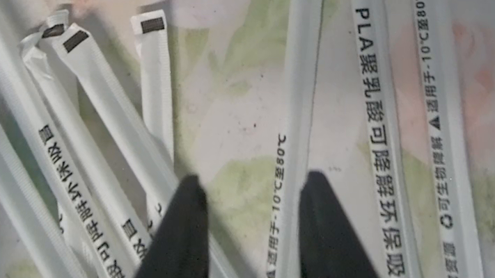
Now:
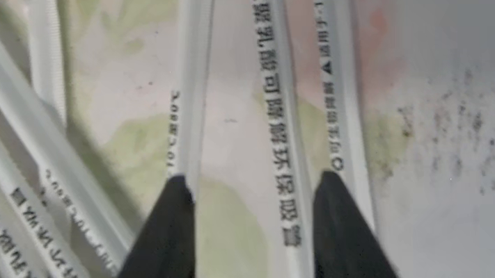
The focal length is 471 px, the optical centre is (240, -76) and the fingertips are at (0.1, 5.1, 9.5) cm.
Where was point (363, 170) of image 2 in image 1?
[472, 230]
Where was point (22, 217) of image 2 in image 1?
[132, 249]
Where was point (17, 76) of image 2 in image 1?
[130, 110]
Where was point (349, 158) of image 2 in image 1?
[457, 216]
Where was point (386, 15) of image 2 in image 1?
[492, 73]
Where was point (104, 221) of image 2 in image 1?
[212, 260]
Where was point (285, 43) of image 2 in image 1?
[391, 95]
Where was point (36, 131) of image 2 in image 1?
[148, 164]
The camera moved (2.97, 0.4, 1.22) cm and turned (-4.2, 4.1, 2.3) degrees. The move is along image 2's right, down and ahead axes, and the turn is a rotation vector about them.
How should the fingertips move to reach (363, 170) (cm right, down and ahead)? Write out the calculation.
Match in image 1: (472, 230)
Lens distortion: small
Without the rotation = (472, 230) rotated by (4.2, -4.1, -2.3) degrees = (433, 166)
Shift in x = 433 - 363 = 70 px
Pixels from centre = 433 - 240 = 193 px
Depth = (focal length * move right - pixels from centre * move ahead) / shift = (471 * 2.97 - 193 * 1.22) / 70 = (1398.87 - 235.46) / 70 = 1163.41 / 70 = 16.6 cm
Right of the camera ≈ 4.3 cm
Down from the camera ≈ 8.1 cm
From the fingertips = (right, down, depth) - fingertips = (4.3, 8.1, 16.6) - (0.1, 5.1, 9.5) = (4.2, 3.0, 7.1) cm
Is that point where the fingertips would close? no
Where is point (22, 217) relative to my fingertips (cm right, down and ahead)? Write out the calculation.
Match in image 1: (132, 249)
Lens distortion: small
Without the rotation = (132, 249) rotated by (4.2, -4.1, -2.3) degrees = (114, 210)
Shift in x = 114 - 22 = 92 px
Pixels from centre = 114 - 240 = -126 px
Depth = (focal length * move right - pixels from centre * move ahead) / shift = (471 * 2.97 - (-126) * 1.22) / 92 = (1398.87 - (-153.72)) / 92 = 1552.59 / 92 = 16.9 cm
Right of the camera ≈ -7.8 cm
Down from the camera ≈ 9.9 cm
From the fingertips = (right, down, depth) - fingertips = (-7.8, 9.9, 16.9) - (0.1, 5.1, 9.5) = (-7.9, 4.8, 7.4) cm
Is that point where the fingertips would close? no
